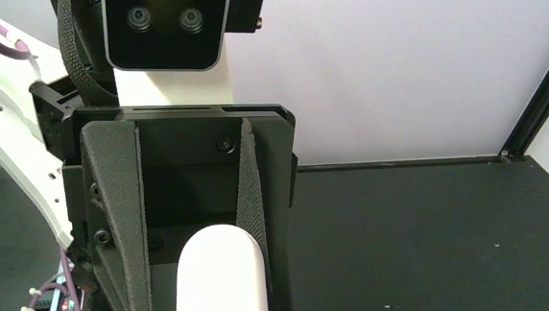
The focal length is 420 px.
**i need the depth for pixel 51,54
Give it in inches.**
12.5 in

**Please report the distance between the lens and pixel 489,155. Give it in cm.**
90.3 cm

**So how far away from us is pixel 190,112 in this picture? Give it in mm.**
170 mm

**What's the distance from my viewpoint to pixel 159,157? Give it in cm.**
16.2 cm

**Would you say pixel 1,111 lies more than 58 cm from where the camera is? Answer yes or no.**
No

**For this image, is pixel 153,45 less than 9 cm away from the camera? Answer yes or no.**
No

